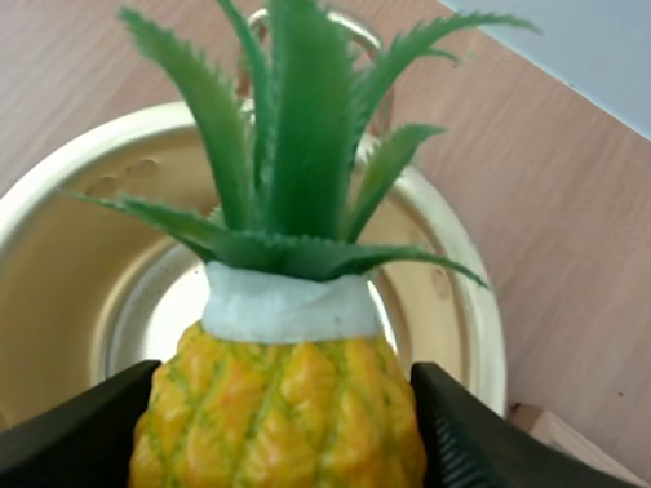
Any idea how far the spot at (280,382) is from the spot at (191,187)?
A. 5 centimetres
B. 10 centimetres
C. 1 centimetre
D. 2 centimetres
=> B
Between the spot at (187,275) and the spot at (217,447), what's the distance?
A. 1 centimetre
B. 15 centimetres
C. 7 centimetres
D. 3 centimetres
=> B
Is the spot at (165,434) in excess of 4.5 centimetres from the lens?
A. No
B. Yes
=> B
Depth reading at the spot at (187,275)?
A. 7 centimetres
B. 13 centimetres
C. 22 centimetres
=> C
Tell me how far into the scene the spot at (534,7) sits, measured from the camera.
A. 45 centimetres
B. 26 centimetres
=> B
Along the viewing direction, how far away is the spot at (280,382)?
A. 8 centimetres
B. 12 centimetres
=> A
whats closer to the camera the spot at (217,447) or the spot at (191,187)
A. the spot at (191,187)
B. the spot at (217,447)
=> B
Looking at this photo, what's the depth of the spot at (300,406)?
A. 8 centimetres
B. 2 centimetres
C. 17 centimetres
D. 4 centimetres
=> A
